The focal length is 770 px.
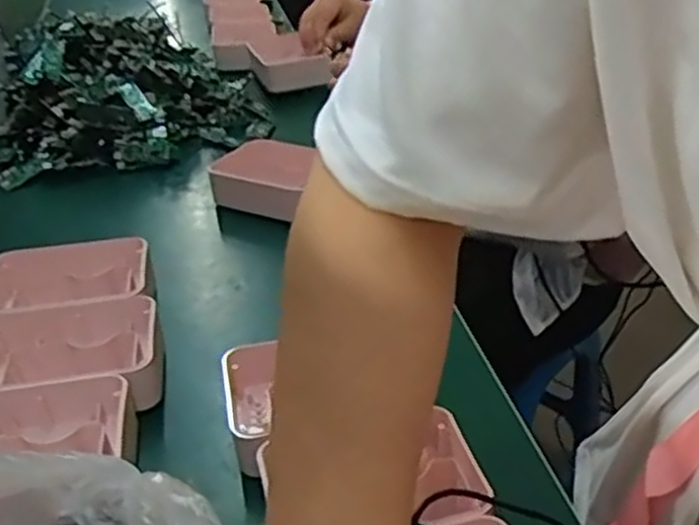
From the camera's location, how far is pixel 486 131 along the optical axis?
265 mm

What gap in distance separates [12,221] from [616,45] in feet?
2.486

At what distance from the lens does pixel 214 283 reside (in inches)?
28.22

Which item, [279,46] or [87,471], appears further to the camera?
[279,46]

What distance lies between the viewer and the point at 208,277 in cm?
72.4

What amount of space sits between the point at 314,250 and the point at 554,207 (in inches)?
3.84

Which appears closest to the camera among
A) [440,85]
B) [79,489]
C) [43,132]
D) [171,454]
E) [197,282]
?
[440,85]

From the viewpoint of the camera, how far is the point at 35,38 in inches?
38.75

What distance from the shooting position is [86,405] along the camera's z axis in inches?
21.47

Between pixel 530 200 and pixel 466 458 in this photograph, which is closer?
pixel 530 200

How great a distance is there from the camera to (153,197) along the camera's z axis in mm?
882

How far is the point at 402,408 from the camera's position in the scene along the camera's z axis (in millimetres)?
301

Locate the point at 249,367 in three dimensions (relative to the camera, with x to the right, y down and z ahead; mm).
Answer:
(-72, 78, 563)

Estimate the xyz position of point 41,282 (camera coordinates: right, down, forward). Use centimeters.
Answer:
(-24.6, 1.8, 64.2)

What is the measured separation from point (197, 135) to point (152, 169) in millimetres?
93

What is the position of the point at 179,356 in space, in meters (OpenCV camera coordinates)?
(-0.135, 0.077, 0.626)

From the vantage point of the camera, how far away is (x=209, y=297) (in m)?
0.699

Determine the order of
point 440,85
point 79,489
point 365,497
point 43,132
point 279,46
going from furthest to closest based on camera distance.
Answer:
1. point 279,46
2. point 43,132
3. point 79,489
4. point 365,497
5. point 440,85

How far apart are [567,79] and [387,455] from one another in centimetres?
15.2

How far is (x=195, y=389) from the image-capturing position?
588 mm

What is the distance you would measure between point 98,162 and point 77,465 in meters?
0.546

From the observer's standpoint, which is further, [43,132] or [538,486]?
[43,132]

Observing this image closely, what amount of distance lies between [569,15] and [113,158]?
0.743 metres
